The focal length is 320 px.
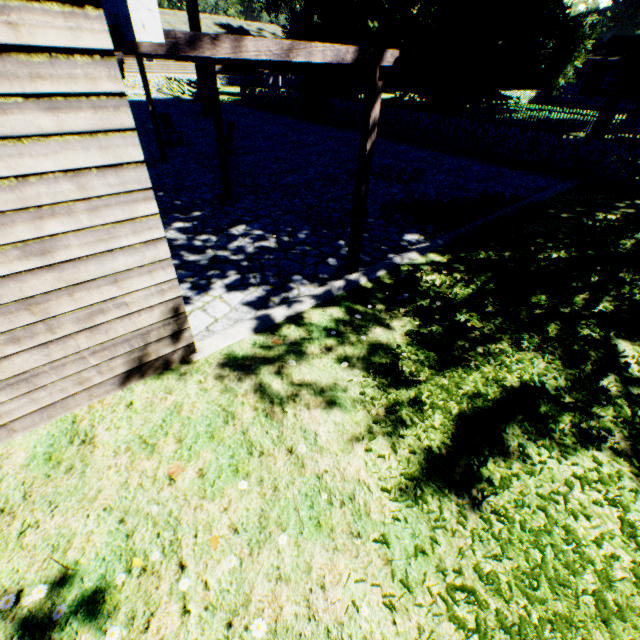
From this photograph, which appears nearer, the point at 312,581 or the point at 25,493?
the point at 312,581

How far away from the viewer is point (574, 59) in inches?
1114

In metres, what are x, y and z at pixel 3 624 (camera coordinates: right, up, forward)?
(-2.15, -2.07, 2.17)

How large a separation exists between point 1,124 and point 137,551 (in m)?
3.21

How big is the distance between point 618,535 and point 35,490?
5080 mm

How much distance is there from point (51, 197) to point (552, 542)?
16.0ft

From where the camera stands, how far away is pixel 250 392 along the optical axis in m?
3.76

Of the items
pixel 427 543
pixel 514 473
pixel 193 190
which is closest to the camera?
pixel 427 543

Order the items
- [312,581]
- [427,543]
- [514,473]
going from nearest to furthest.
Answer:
[312,581], [427,543], [514,473]

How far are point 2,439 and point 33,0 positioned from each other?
3592mm

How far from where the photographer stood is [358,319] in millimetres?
4914

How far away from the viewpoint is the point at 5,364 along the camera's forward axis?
2.82m

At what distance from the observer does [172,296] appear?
3.53 metres

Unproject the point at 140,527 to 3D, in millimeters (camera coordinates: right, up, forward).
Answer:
(-1486, -1717, 2648)

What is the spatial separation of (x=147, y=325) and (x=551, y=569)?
14.1 ft

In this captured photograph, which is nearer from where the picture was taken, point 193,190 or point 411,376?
point 411,376

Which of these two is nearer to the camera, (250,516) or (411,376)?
(250,516)

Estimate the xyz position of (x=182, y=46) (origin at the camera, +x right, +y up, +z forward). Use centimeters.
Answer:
(-117, 233, 273)

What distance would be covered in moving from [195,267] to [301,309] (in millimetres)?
2325

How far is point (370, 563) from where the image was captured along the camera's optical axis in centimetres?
252

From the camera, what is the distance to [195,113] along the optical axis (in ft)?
68.5

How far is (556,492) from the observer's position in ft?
9.76

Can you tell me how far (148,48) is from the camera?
8.52 ft
